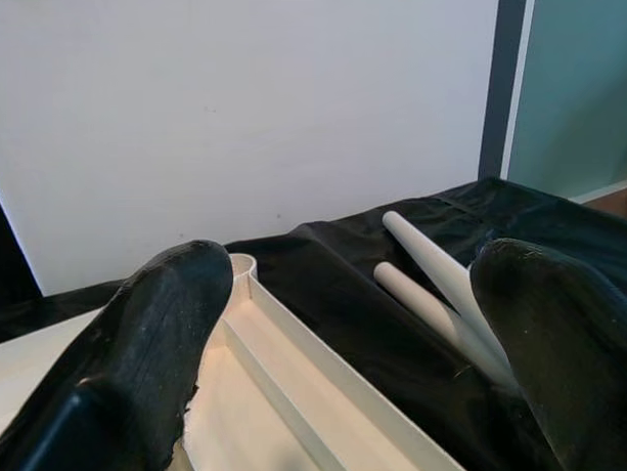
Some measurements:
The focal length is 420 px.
1. Let me know the depth of pixel (x=136, y=324). I need it in cm.
6.4
2. Find which of pixel (x=346, y=135) and the teal panel at (x=579, y=84) lies farther from the camera.
teal panel at (x=579, y=84)
3. Check: pixel (x=499, y=243) nearer than 5.4 cm to camera?
No.
4. Depth of pixel (x=193, y=92) from the viewer in cm?
50.5
5. For this image, is pixel (x=474, y=427) less than 15 cm away from the camera?
No.
6. Of pixel (x=395, y=308) and pixel (x=294, y=188), which lies nearer to the camera?
pixel (x=395, y=308)
